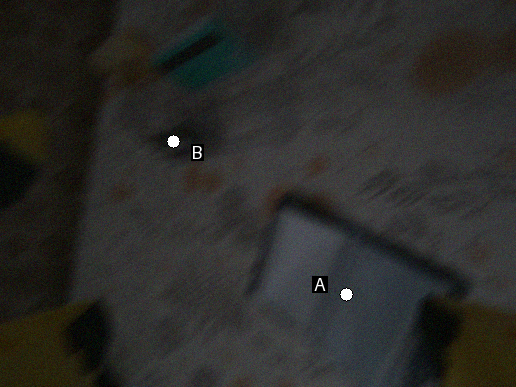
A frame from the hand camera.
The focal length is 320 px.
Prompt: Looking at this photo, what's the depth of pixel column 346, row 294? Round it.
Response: approx. 24 centimetres

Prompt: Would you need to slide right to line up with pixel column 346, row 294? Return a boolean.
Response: true

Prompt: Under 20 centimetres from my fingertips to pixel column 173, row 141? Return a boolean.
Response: false

